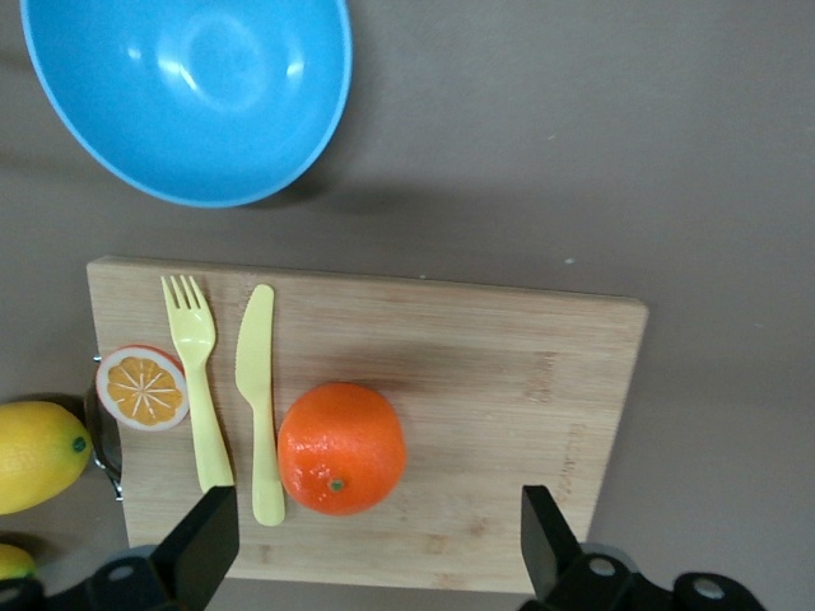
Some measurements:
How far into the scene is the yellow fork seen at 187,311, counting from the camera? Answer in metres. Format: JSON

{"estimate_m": 0.286}

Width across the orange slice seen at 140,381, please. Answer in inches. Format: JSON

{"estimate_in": 2.2}

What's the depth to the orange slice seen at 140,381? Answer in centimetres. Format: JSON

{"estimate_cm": 30.2}

